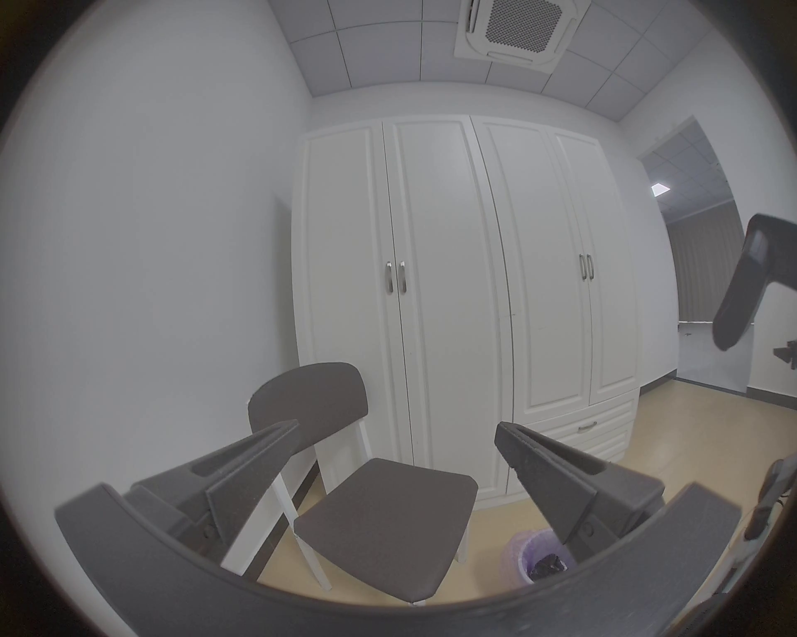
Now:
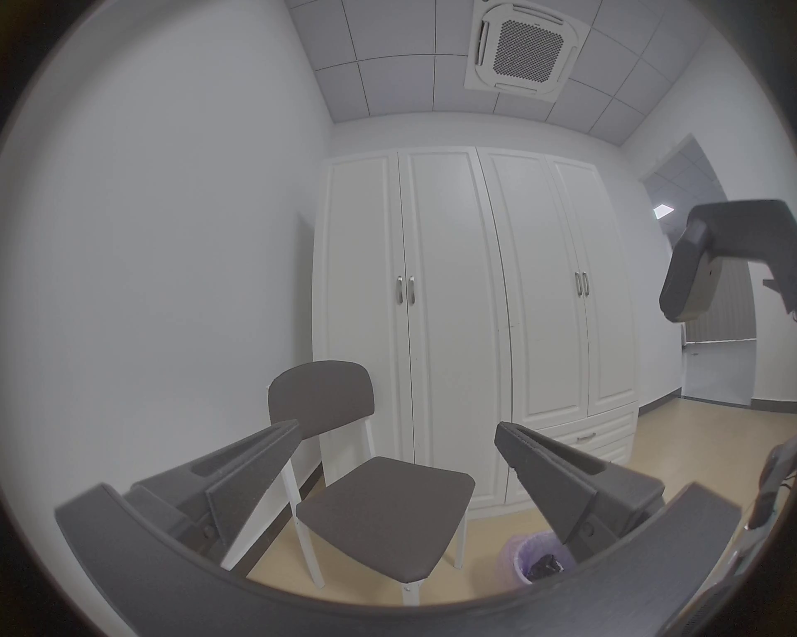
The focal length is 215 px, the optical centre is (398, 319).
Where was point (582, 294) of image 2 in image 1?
[586, 278]
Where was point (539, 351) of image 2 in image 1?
[541, 340]
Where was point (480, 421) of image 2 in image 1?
[481, 415]
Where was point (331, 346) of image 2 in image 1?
[317, 342]
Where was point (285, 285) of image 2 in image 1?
[264, 277]
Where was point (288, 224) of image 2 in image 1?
[264, 209]
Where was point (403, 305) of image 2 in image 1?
[394, 294]
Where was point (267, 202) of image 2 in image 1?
[237, 187]
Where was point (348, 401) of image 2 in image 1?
[339, 406]
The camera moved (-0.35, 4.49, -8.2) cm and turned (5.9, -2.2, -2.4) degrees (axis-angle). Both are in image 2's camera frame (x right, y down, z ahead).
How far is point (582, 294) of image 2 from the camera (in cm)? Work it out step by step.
Match in image 1: (586, 278)
Lens distortion: too large to triangulate
Estimated depth ≈ 77.5 cm
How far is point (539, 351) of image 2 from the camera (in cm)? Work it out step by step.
Match in image 1: (541, 340)
Lens distortion: too large to triangulate
Estimated depth ≈ 77.2 cm
